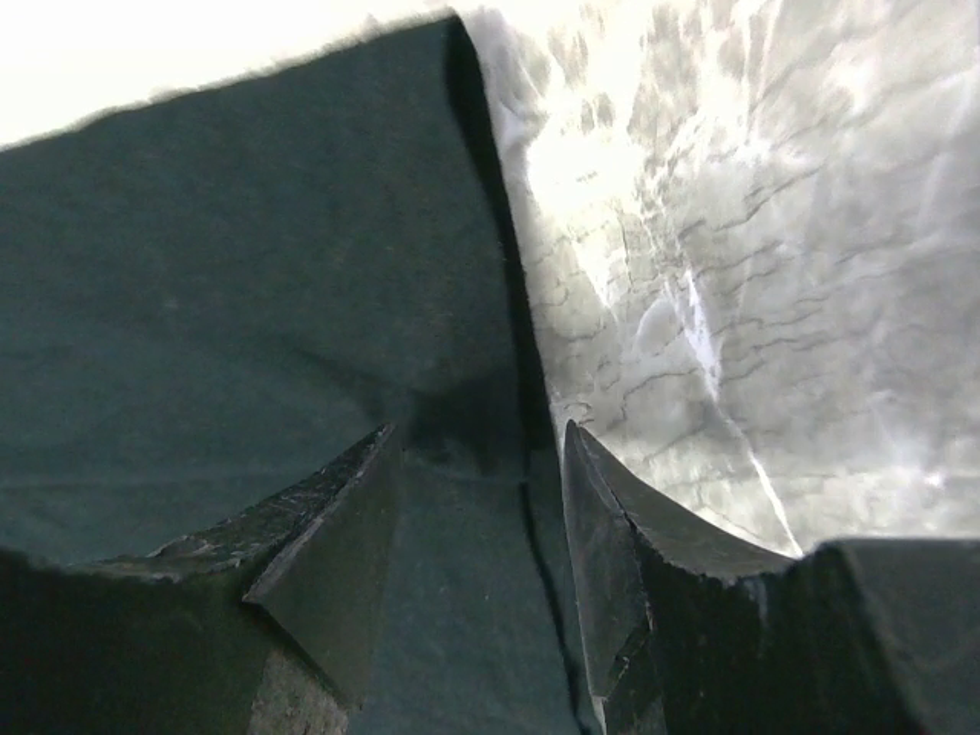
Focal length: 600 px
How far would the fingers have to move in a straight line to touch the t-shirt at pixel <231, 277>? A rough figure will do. The distance from the fingertips to the t-shirt at pixel <231, 277> is 8 cm.
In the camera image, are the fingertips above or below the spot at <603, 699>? The fingertips appear above the spot at <603, 699> in the camera image.
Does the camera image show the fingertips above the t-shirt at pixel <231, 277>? No.
